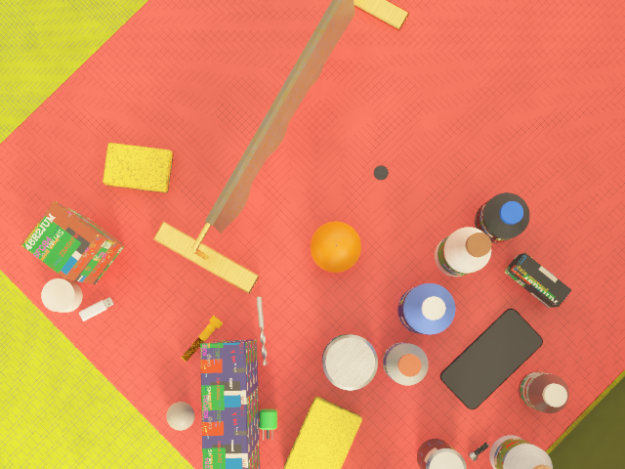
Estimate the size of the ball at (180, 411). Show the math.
Physical size ≈ 3.8 cm
Opposite edges: (180, 402), (180, 429)
Size in the image = 429 - 402 = 27 px
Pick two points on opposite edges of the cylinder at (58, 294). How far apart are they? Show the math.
Physical size ≈ 5.5 cm
Opposite edges: (41, 293), (81, 297)
Size in the image = √((81 - 41)² + (297 - 293)²) = 40 px
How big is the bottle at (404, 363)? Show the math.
Physical size ≈ 6.1 cm
Opposite edges: (383, 363), (428, 363)
Size in the image = 428 - 383 = 45 px
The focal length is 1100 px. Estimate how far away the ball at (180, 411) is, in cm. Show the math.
Distance from the camera = focal length × physical size / size in the image = 1100 × 3.8 / 27 = 154.8 cm
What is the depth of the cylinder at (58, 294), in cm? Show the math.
Distance from the camera = focal length × physical size / size in the image = 1100 × 5.5 / 40 = 151.2 cm
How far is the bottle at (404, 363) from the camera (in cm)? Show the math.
Distance from the camera = focal length × physical size / size in the image = 1100 × 6.1 / 45 = 149.1 cm
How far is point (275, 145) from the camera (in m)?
1.531
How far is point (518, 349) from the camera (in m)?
1.576
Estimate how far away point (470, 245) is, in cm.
136.4
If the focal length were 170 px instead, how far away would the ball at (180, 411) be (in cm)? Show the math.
Distance from the camera = focal length × physical size / size in the image = 170 × 3.8 / 27 = 23.9 cm
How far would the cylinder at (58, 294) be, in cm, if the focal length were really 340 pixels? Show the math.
Distance from the camera = focal length × physical size / size in the image = 340 × 5.5 / 40 = 46.8 cm
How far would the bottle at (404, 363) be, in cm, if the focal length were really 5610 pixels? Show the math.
Distance from the camera = focal length × physical size / size in the image = 5610 × 6.1 / 45 = 760.5 cm
